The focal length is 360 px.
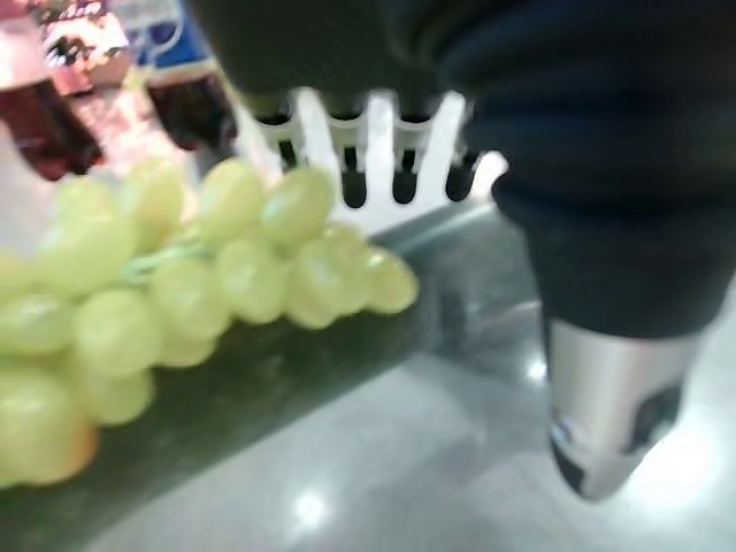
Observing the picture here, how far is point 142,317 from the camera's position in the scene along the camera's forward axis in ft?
0.281

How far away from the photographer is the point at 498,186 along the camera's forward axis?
61 mm

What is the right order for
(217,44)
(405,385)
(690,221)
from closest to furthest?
(690,221)
(217,44)
(405,385)

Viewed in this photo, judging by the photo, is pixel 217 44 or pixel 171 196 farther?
pixel 171 196

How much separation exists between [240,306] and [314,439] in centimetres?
5.2

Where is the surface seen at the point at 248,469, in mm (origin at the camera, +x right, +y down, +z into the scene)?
(-39, 54, 112)

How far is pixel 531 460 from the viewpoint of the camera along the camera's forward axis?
0.104 meters

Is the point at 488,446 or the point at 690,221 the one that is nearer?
the point at 690,221

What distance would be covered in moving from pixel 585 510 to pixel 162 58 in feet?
1.102

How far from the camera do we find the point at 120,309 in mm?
84

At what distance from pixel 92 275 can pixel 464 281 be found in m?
0.122

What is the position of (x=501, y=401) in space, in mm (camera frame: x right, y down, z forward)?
(42, 34, 118)

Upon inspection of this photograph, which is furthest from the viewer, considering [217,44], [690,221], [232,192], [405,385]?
[405,385]

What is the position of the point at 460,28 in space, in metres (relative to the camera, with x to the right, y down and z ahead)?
(0.012, -0.037, 0.049)

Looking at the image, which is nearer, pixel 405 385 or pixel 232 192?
pixel 232 192

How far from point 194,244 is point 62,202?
38mm

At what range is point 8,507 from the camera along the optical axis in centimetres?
9.6

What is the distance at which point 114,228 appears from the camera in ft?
0.309

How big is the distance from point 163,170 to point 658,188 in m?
0.116

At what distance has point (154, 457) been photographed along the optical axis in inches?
4.46

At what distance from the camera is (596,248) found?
4.8 centimetres

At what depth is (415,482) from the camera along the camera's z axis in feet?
0.342

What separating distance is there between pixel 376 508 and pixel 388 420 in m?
0.026
